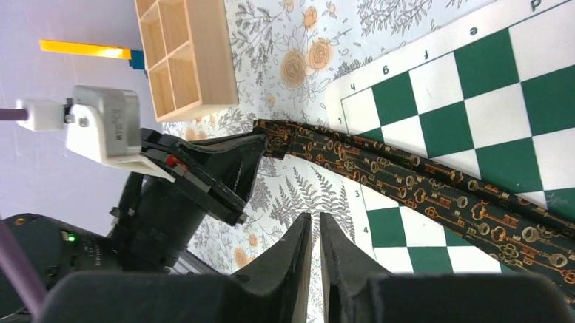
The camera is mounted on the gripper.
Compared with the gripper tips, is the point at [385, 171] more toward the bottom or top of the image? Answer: Top.
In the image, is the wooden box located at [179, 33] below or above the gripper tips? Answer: Above.
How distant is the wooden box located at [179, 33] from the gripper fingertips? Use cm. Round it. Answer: 41
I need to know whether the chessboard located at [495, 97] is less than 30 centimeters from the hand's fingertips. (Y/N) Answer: Y.
